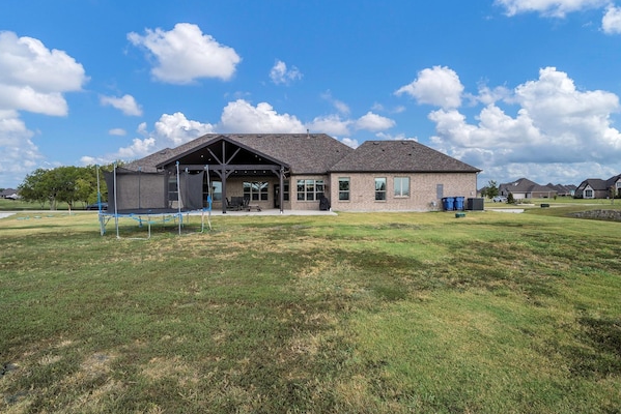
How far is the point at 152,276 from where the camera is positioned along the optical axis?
571cm

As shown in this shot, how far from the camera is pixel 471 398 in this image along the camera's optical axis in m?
2.41

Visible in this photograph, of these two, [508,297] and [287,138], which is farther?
[287,138]

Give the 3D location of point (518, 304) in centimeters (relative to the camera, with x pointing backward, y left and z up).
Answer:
(-435, -279, -131)

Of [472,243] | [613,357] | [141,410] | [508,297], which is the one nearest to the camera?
[141,410]

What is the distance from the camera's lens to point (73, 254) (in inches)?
306

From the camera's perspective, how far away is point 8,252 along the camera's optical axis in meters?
8.11

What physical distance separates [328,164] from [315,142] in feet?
12.7

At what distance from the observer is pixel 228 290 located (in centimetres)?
490

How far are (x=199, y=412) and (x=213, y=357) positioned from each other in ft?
2.27

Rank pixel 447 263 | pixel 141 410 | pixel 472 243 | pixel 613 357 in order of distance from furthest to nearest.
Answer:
pixel 472 243 > pixel 447 263 > pixel 613 357 > pixel 141 410

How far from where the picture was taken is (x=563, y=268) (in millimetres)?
6365

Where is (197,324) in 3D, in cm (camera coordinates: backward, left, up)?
(-367, 129, -134)

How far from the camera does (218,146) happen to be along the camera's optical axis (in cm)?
2117

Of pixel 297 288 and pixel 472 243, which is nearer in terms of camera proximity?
pixel 297 288

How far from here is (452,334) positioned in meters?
3.42

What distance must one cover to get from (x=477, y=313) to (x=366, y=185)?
1976cm

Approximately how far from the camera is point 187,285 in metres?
5.21

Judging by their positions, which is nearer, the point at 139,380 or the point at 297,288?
the point at 139,380

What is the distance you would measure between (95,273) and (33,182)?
191 feet

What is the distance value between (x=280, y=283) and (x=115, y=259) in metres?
4.34

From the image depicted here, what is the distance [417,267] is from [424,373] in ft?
12.7

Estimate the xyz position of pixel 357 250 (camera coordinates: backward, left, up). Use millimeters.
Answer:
(-8133, -1178, -1109)
